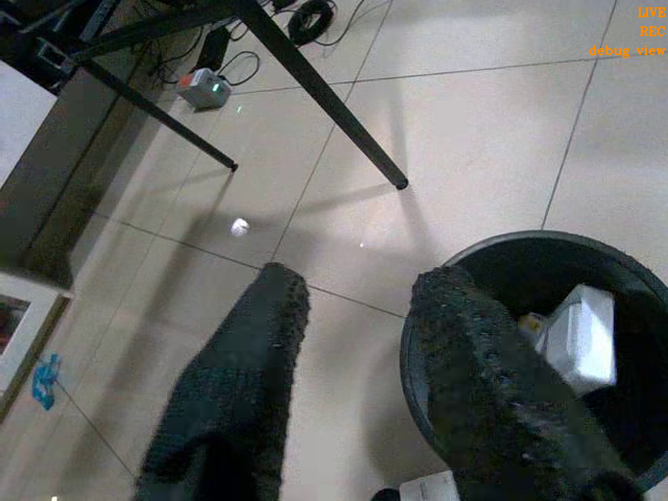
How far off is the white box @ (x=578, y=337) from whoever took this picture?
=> Roughly 0.390 m.
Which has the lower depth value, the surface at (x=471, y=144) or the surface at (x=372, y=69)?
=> the surface at (x=471, y=144)
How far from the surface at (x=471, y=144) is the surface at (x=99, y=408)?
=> It's about 1.135 m.
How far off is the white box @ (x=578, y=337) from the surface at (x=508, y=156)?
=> approx 0.445 m
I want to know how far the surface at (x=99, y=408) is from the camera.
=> Close to 1.124 m.
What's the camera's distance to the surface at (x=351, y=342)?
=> The camera is 0.774 m from the surface at (x=351, y=342).
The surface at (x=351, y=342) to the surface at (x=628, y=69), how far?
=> Somewhere around 0.659 m.
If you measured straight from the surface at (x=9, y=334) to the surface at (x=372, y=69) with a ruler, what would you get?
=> That's roughly 1.415 m.
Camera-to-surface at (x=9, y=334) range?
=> That's 1.385 m.
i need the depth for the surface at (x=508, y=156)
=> The surface at (x=508, y=156) sits about 0.751 m away.
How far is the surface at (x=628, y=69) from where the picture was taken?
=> Estimated at 0.696 m.
